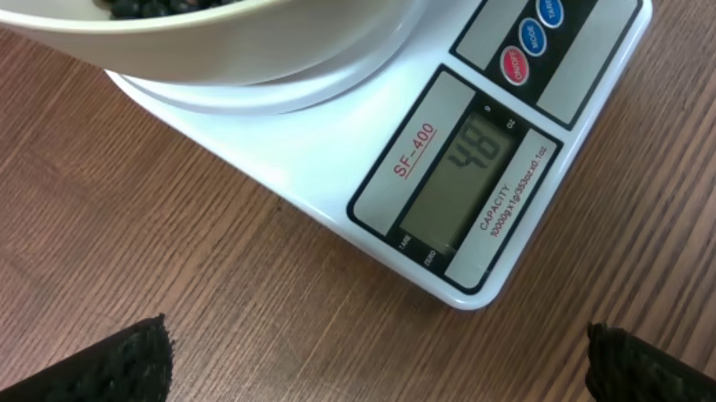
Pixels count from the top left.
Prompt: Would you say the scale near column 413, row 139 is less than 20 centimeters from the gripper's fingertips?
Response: Yep

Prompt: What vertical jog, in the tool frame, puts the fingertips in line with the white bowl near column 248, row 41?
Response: 5.8 centimeters up

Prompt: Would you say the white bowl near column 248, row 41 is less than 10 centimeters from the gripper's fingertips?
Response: Yep

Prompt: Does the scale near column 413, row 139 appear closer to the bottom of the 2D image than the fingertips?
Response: Nope

